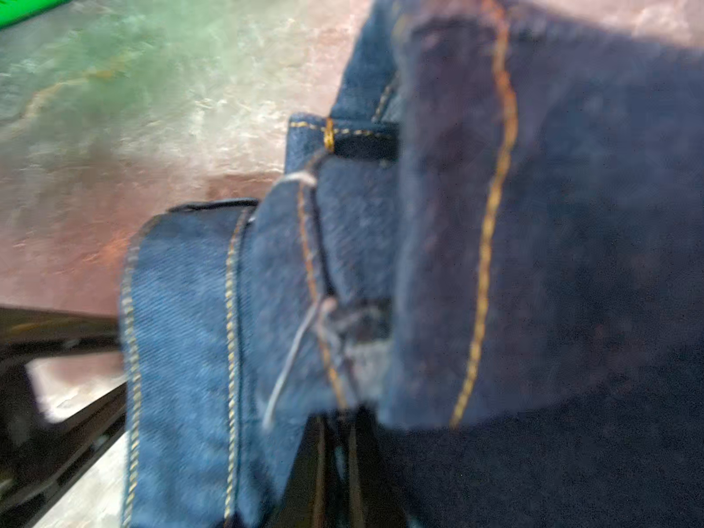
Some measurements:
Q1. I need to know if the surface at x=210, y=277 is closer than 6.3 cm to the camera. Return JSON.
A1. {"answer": false}

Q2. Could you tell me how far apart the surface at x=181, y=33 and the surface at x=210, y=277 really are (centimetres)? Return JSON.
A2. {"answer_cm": 13.9}

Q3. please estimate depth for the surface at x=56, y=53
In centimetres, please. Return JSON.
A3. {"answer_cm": 16.8}

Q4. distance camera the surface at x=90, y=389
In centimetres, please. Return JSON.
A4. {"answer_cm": 14.9}

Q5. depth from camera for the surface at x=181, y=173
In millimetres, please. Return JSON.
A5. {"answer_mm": 146}

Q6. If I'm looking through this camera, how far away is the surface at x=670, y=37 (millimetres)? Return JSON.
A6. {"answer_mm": 110}

